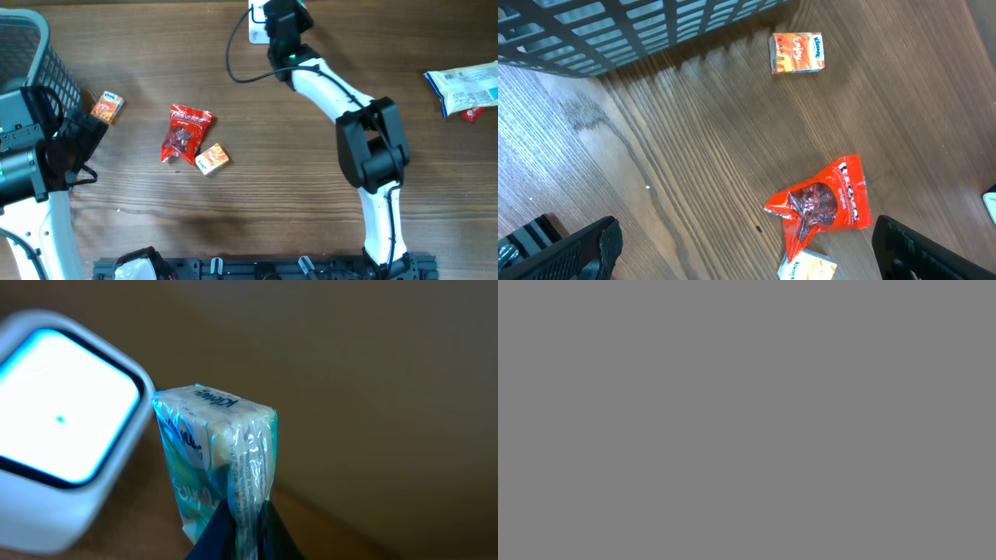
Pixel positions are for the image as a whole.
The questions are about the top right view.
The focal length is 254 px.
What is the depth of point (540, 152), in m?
0.31
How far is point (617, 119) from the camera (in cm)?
32.8
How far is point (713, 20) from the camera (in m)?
0.27
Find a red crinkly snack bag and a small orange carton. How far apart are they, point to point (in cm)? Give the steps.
Red crinkly snack bag: pixel (825, 203), depth ≈ 34.5 cm
Small orange carton: pixel (796, 53), depth ≈ 35.1 cm
Offset across the image ≈ 21.1 cm
Depth offset = 35.1 − 34.5 = 0.6 cm
Distance = √(offset across the image² + depth offset²) = √(21.1² + 0.6²) = 21.1 cm
